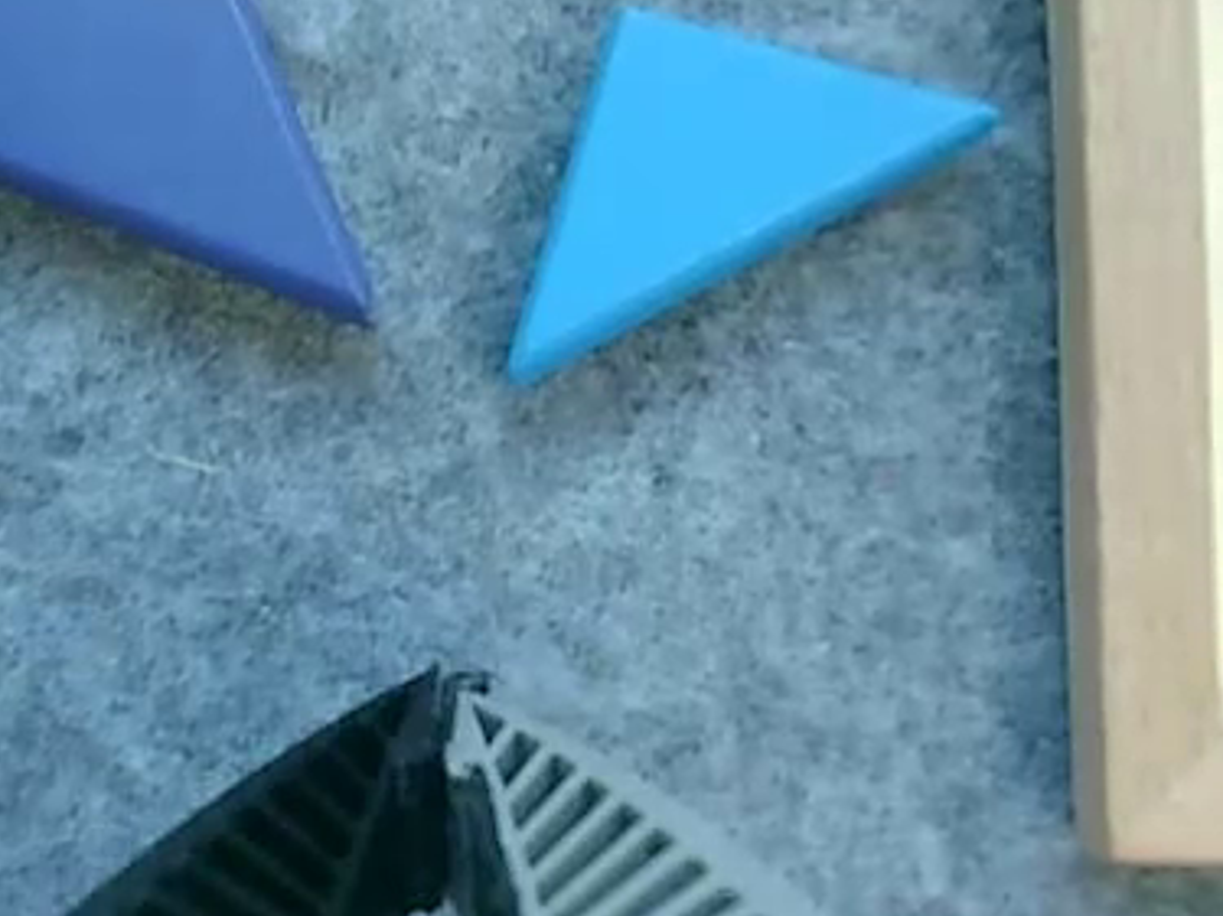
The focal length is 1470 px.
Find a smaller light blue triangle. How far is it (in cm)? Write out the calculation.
Location: (722, 145)
Endpoints: (627, 9), (759, 257)
Apparent size = sqrt((759 - 627)^2 + (257 - 9)^2) = 281 px
True size: about 2.4 cm
Distance = focal length * true size / apparent size = 1470 * 2.4 / 281 = 12.6 cm
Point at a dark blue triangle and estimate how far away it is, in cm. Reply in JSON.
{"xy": [70, 47], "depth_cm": 13.0}
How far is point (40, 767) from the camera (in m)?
0.135
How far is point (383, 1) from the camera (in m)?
0.138
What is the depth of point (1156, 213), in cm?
12.4
